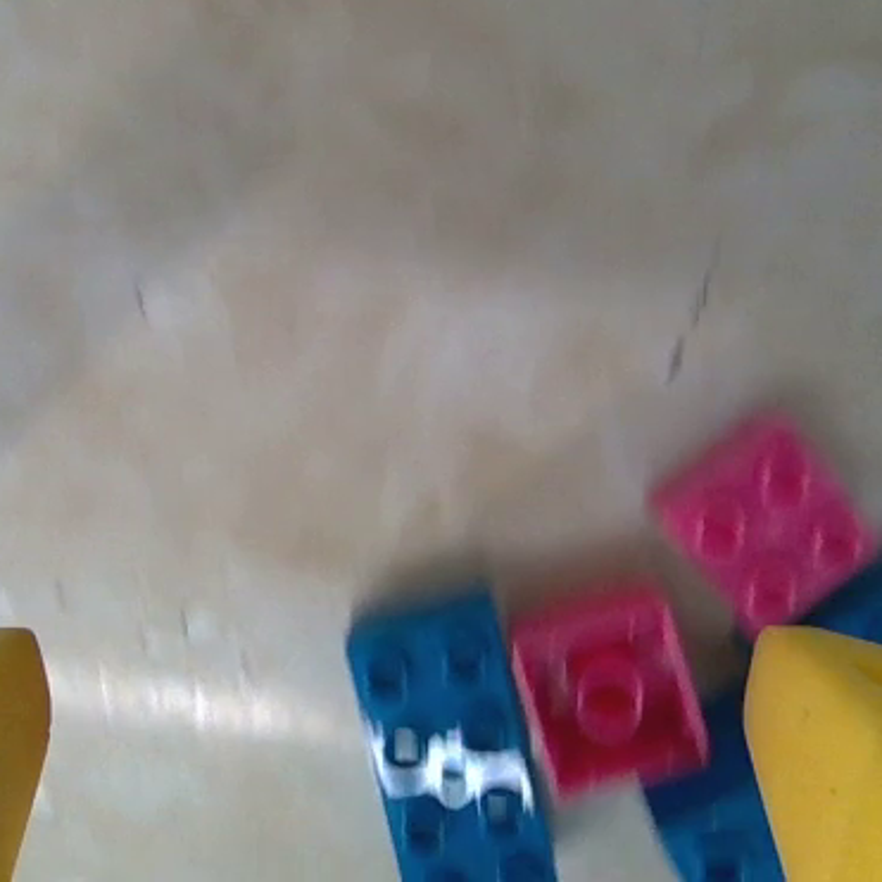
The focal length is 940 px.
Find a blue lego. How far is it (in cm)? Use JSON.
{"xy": [441, 721], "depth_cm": 18.6}
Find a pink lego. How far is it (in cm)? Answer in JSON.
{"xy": [607, 688], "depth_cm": 18.5}
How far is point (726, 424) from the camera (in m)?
0.203
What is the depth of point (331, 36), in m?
0.206
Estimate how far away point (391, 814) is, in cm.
18.8
